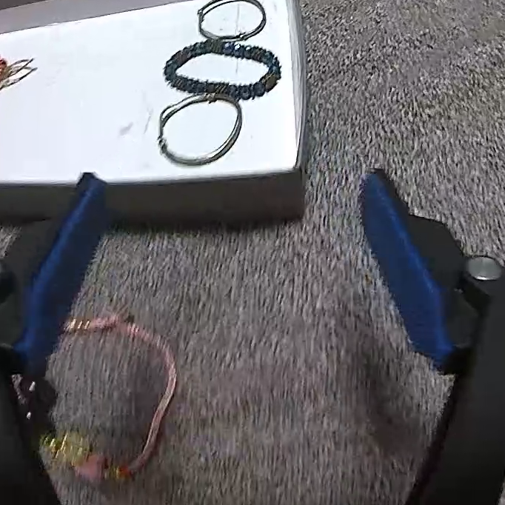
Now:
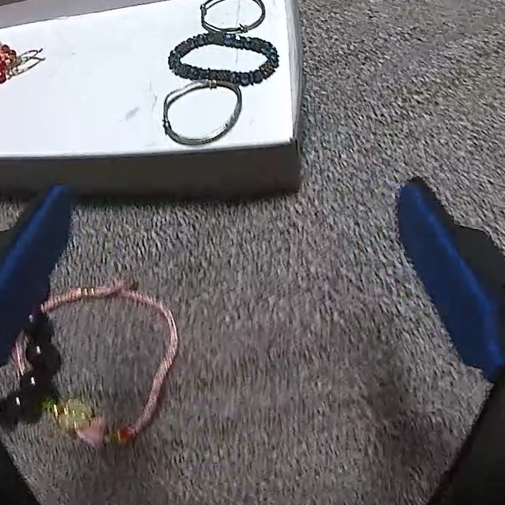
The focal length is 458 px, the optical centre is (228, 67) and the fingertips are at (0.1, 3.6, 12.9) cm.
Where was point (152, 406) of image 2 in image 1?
[151, 444]
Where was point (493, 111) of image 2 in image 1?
out of view
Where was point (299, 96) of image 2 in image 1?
[303, 111]
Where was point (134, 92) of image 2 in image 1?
[128, 107]
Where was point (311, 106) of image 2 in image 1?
[316, 121]
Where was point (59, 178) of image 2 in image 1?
[54, 200]
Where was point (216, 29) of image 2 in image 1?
[214, 36]
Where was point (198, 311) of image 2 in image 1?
[197, 348]
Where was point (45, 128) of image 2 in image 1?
[37, 145]
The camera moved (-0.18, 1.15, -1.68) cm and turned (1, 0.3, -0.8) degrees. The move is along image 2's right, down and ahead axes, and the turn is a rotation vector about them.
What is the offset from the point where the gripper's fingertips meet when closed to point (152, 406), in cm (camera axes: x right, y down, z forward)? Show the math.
Match in image 1: (151, 444)
Lens distortion: too large to triangulate
Estimated depth ~ 14.3 cm
Right of the camera ~ -3.0 cm
Down from the camera ~ 13.5 cm
From the fingertips = (right, down, depth) - fingertips = (-3.0, 13.5, 14.3) - (0.1, 3.6, 12.9) = (-3.1, 9.9, 1.4) cm
Would closing now pinch that exact spot? no
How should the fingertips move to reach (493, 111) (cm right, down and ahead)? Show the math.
Match in image 1: out of view, so can't triangulate
Estimated depth ~ 22.0 cm
Right of the camera ~ 14.5 cm
Down from the camera ~ 2.4 cm
From the fingertips = (right, down, depth) - fingertips = (14.5, 2.4, 22.0) - (0.1, 3.6, 12.9) = (14.4, -1.2, 9.1) cm
Would closing now pinch that exact spot? no
